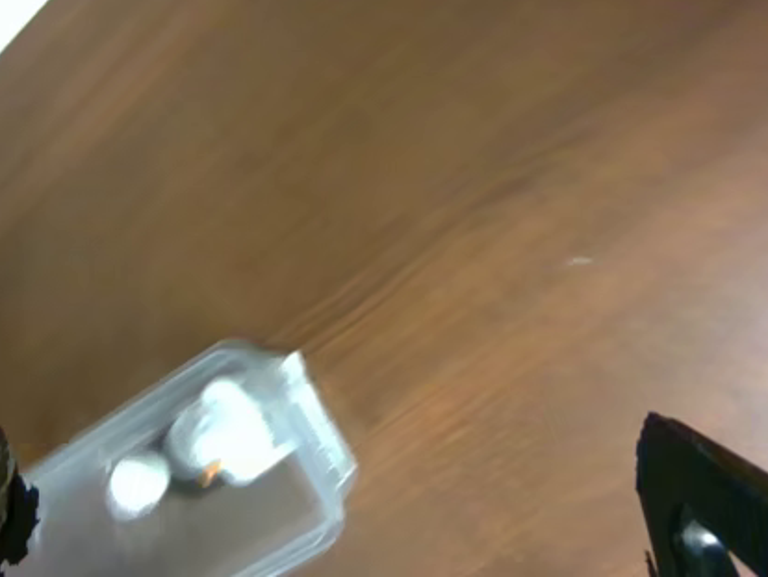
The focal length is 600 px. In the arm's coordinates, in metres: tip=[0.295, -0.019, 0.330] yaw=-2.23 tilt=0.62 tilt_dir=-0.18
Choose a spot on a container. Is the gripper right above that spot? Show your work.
Container: at (221, 531)
Going straight down, the gripper lands at: (460, 346)
Gap right in the image ≈ -0.181 m
Gap up in the image ≈ -0.144 m
Image right, in the arm's axes = (cos(yaw), sin(yaw)) = (cos(-2.23), sin(-2.23)) = (-0.612, -0.790)
Image up, in the arm's axes = (-sin(yaw), cos(yaw)) = (0.790, -0.612)
Move = gap right · image right + gap up · image up = -0.181 · (-0.612, -0.790) + (-0.144) · (0.790, -0.612) = (-0.003, 0.231) m
New position = tip + move = (0.295, -0.019) + (-0.003, 0.231) = (0.292, 0.212) m
Distance to move = √((-0.003)² + 0.231²) = 0.231 m
Lined up (within 0.02 m)? 0.231 ≥ 0.02, so no
